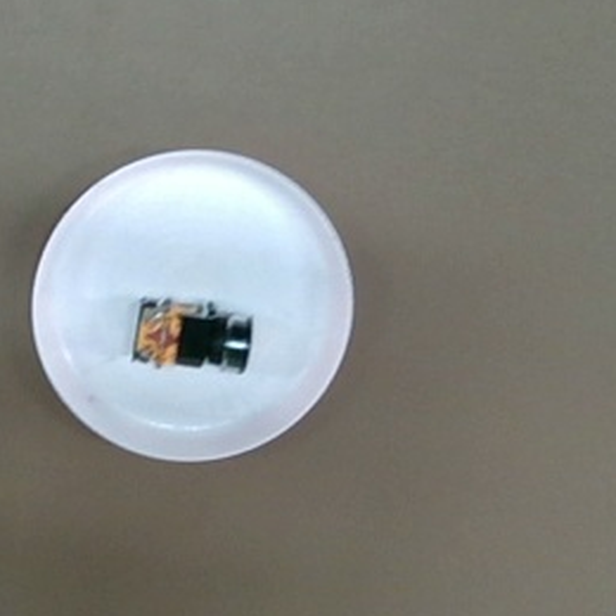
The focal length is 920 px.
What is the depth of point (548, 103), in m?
0.522
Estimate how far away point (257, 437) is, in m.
0.552
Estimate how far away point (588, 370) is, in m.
0.566
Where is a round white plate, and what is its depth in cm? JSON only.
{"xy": [190, 226], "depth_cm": 52.4}
